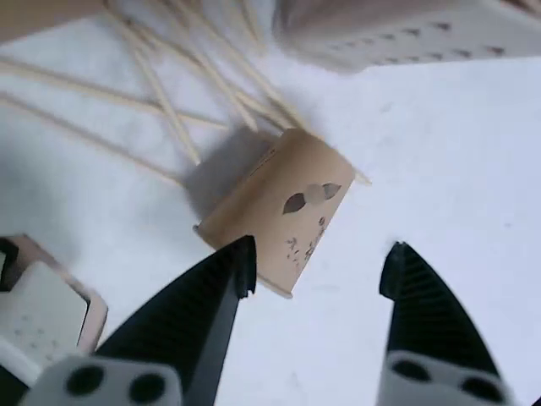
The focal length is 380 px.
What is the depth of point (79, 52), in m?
0.208
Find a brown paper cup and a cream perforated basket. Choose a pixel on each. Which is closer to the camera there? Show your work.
Brown paper cup: pixel (288, 199), depth ~ 21.0 cm
Cream perforated basket: pixel (344, 35), depth ~ 18.5 cm
Depths: 18.5 < 21.0
Answer: cream perforated basket
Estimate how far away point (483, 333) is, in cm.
37.1
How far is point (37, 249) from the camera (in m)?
0.228
